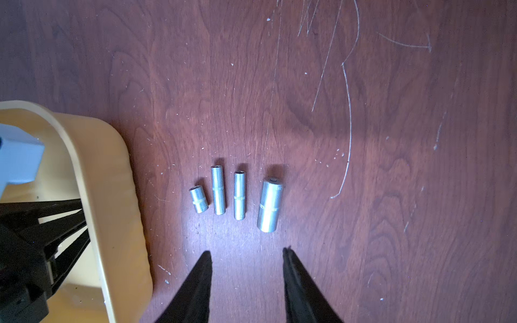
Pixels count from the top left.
Along the approach vector, what's the offset from the TCP to the long socket at pixel (218, 181)?
(A) 20 cm
(B) 13 cm
(C) 9 cm
Answer: C
In this image, is the smaller socket at pixel (200, 203) less than 16 cm from the tips of the fingers?
(A) No
(B) Yes
Answer: B
Sideways, where's the long socket at pixel (218, 181) compared to the fingertips?
(A) left: 3 cm
(B) right: 3 cm
Answer: A
